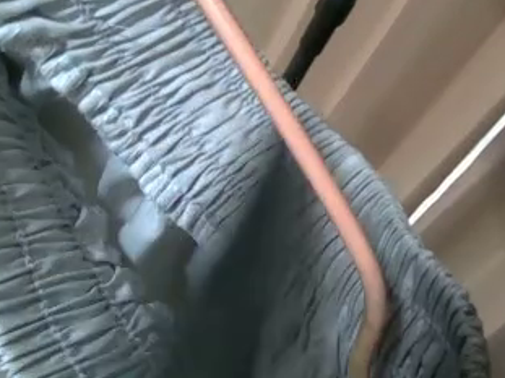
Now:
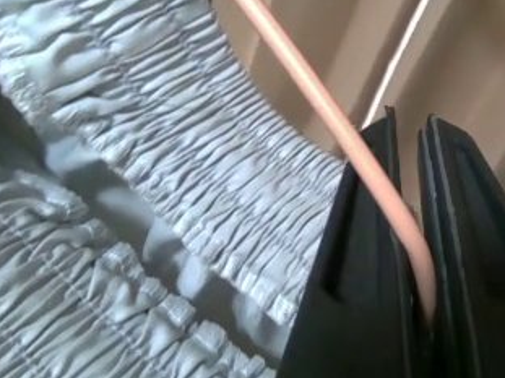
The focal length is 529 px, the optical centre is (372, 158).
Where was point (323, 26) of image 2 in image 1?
[441, 62]
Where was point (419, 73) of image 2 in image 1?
out of view
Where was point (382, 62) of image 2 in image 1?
[492, 113]
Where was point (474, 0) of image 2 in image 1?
out of view
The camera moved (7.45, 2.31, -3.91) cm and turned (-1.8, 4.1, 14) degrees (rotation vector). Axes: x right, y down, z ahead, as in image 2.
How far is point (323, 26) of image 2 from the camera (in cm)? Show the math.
Match in image 1: (441, 62)
Lens distortion: small
With the camera's turn undone = (441, 62) rotated by (1.8, -4.1, -14) degrees = (376, 36)
Shift in x = 376 - 323 = 53 px
Pixels from centre = 376 - 372 = 4 px
Depth = (focal length * move right - pixels from centre * move ahead) / shift = (529 * 7.45 - 4 * (-3.91)) / 53 = (3941.05 - (-15.64)) / 53 = 3956.69 / 53 = 74.7 cm
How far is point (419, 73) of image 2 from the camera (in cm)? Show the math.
Match in image 1: out of view, so can't triangulate
Depth by eye: about 72.5 cm
